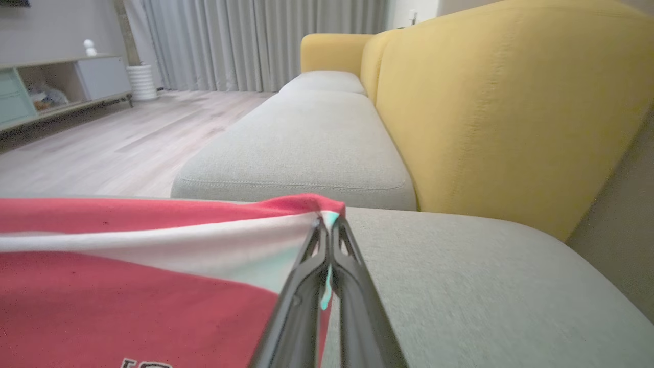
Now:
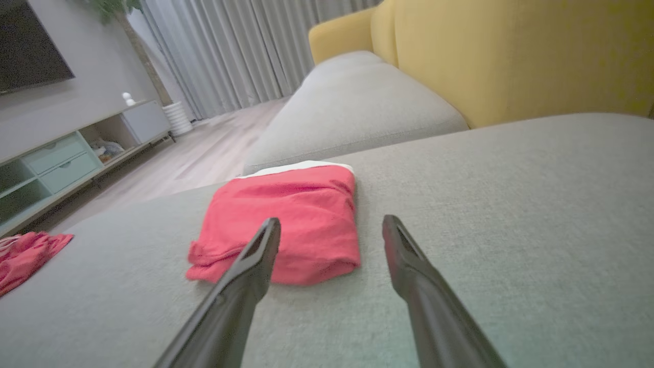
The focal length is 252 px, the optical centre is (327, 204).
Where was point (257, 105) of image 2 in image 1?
[234, 92]
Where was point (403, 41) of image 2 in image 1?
[384, 81]
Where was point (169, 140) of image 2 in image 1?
[126, 103]
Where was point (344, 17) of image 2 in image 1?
[340, 35]
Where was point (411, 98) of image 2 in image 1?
[370, 150]
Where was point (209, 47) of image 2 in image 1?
[197, 19]
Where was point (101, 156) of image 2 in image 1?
[38, 103]
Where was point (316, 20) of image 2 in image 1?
[313, 25]
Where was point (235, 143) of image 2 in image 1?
[197, 128]
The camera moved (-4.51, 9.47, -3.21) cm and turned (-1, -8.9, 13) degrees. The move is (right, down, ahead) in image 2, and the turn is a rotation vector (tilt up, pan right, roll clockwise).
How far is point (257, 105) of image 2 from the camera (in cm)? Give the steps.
Same point in image 1: (234, 92)
Lens distortion: small
With the camera's turn undone = (234, 92) rotated by (1, 8.9, -13) degrees = (254, 111)
Shift in y = 111 − 105 = 6 px, too small to triangulate
Depth ≈ 364.8 cm
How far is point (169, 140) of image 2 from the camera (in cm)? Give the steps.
Same point in image 1: (126, 103)
Lens distortion: small
With the camera's turn undone = (126, 103) rotated by (1, 8.9, -13) degrees = (167, 148)
Shift in y = 148 − 140 = 8 px, too small to triangulate
Depth ≈ 307.2 cm
